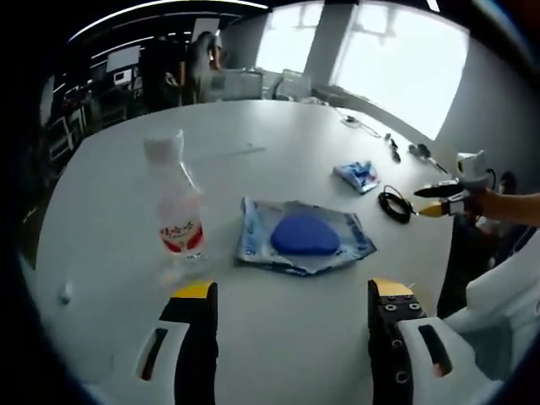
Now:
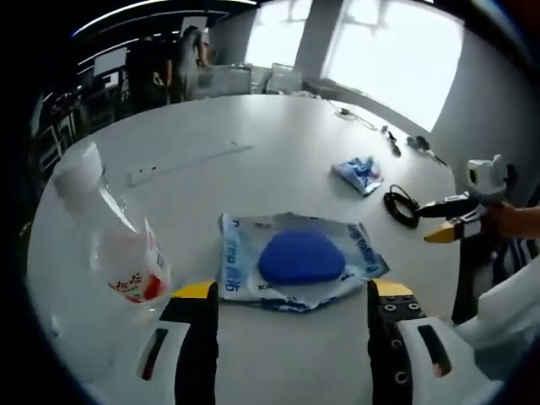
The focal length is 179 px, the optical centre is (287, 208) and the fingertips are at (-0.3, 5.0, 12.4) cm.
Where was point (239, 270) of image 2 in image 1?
[256, 240]
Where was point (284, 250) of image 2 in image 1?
[291, 228]
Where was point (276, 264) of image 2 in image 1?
[284, 238]
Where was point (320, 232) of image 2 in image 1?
[320, 218]
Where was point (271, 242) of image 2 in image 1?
[281, 222]
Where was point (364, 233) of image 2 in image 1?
[357, 221]
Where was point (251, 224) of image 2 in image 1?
[266, 208]
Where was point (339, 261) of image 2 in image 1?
[335, 241]
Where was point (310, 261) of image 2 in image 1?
[312, 238]
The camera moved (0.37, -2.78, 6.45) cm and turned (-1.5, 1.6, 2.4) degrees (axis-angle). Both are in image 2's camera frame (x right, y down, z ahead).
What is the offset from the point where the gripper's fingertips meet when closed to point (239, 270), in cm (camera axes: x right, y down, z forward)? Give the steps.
Match in image 1: (256, 240)
Lens distortion: too large to triangulate
Depth by eye ~ 18.7 cm
Right of the camera ~ -5.4 cm
Down from the camera ~ 7.0 cm
Offset = (right, down, depth) - fingertips = (-5.4, 7.0, 18.7) - (-0.3, 5.0, 12.4) = (-5.1, 2.0, 6.3) cm
Between the fingers? no
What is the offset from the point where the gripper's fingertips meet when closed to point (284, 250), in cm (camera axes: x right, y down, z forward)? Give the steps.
Match in image 1: (291, 228)
Lens distortion: small
With the camera's turn undone = (291, 228) rotated by (1.5, -1.6, -2.4) degrees = (287, 223)
Parallax in y = 223 - 250 = -27 px
Pixels from centre = 223 - 208 = 15 px
Depth = (focal length * move down - pixels from centre * move ahead) / parallax = (179 * (-2.78) - 15 * 6.45) / (-27) = (-497.62 - 96.75) / (-27) = -594.37 / (-27) = 22.0 cm
Right of the camera = (x - centre x) * depth / focal length = (284 - 287) * 22.0 / 179 = -0.4 cm
Down from the camera = (y - centre y) * depth / focal length = (250 - 208) * 22.0 / 179 = 5.2 cm
Offset = (right, down, depth) - fingertips = (-0.4, 5.2, 22.0) - (-0.3, 5.0, 12.4) = (-0.1, 0.2, 9.6) cm
Between the fingers? no
